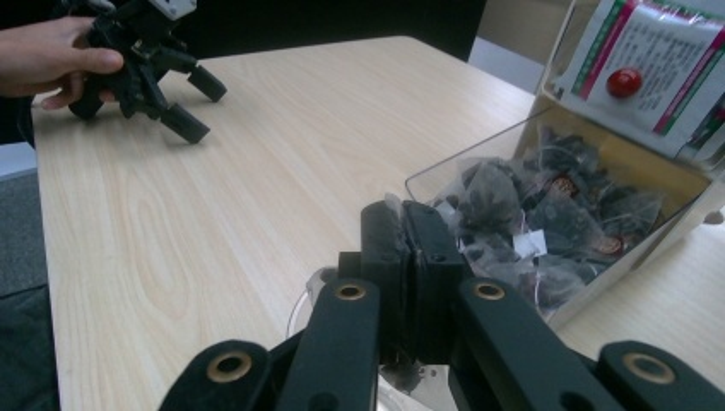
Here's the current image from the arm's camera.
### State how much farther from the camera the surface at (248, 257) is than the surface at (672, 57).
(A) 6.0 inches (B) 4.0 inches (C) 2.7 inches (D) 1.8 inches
(C)

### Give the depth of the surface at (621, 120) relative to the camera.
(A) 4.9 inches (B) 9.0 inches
(B)

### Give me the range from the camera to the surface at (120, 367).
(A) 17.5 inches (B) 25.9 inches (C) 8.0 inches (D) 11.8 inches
(C)

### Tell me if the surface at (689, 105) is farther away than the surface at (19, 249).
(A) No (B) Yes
(A)

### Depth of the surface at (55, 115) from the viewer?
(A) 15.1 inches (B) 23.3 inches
(A)

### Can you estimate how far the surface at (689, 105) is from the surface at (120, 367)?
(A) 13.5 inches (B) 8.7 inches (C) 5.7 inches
(A)

